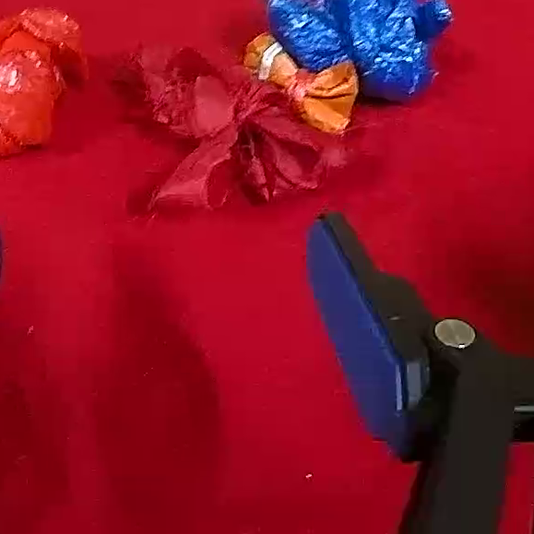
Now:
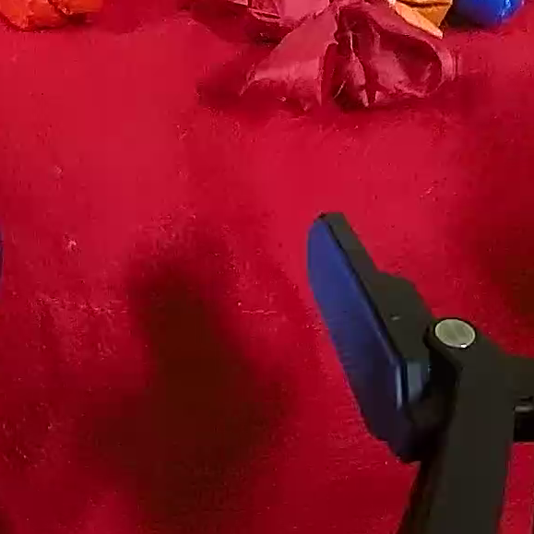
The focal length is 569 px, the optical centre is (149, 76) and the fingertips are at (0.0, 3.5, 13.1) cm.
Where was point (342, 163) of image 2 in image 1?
[248, 250]
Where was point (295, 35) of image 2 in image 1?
[204, 147]
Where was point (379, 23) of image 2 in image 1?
[273, 133]
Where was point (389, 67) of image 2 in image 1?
[287, 165]
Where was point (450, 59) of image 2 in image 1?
[339, 153]
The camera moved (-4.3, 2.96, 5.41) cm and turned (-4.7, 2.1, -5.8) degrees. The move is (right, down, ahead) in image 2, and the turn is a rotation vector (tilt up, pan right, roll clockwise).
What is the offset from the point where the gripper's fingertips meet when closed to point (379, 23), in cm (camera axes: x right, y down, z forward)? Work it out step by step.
Same point in image 1: (273, 133)
Lens distortion: too large to triangulate
Depth by eye: about 20.5 cm
Right of the camera: about 8.8 cm
Down from the camera: about -2.0 cm
Offset = (right, down, depth) - fingertips = (8.8, -2.0, 20.5) - (0.0, 3.5, 13.1) = (8.8, -5.5, 7.4) cm
Between the fingers? no
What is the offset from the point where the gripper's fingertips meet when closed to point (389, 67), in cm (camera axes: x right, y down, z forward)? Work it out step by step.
Same point in image 1: (287, 165)
Lens distortion: too large to triangulate
Depth by eye: about 20.8 cm
Right of the camera: about 9.3 cm
Down from the camera: about -0.3 cm
Offset = (right, down, depth) - fingertips = (9.3, -0.3, 20.8) - (0.0, 3.5, 13.1) = (9.3, -3.8, 7.7) cm
Between the fingers? no
